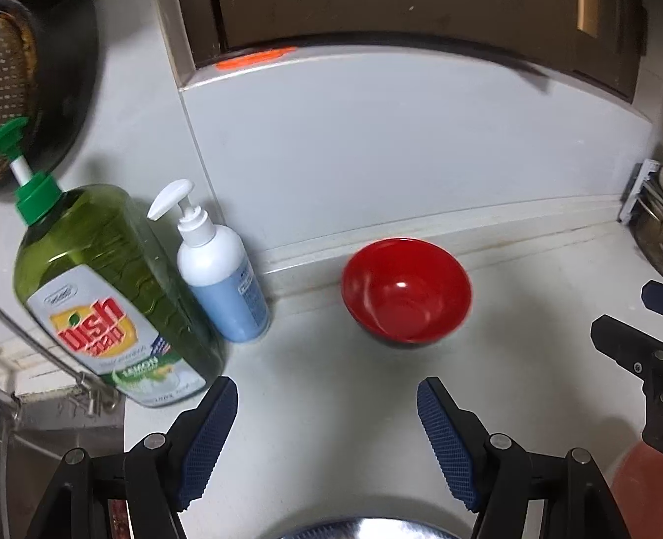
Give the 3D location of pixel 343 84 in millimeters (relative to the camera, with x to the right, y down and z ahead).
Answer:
(10, -147, 209)

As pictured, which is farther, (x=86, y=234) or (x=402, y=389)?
(x=402, y=389)

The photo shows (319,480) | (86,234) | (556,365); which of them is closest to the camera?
(86,234)

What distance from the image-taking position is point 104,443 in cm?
24.3

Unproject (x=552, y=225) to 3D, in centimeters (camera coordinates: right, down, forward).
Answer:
(33.9, -7.8, 37.5)

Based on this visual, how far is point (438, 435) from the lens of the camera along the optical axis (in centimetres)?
8.1

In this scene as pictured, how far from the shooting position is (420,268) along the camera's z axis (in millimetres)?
302

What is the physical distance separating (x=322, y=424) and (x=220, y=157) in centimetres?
24.4

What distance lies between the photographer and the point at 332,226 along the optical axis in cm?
31.0

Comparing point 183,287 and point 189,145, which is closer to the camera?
point 189,145

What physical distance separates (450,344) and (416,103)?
0.23 metres

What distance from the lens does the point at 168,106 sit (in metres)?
0.18

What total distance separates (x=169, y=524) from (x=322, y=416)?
0.732ft

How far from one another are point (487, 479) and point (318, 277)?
0.944ft

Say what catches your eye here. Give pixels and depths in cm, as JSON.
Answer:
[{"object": "green soap bottle", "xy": [104, 293], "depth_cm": 14.6}, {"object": "white pump bottle", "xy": [220, 273], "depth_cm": 22.2}, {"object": "smooth white bench", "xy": [331, 372], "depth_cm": 27.6}]

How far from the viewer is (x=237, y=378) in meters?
0.28

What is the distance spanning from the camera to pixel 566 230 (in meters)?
0.39

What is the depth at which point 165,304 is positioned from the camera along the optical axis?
19.5 centimetres
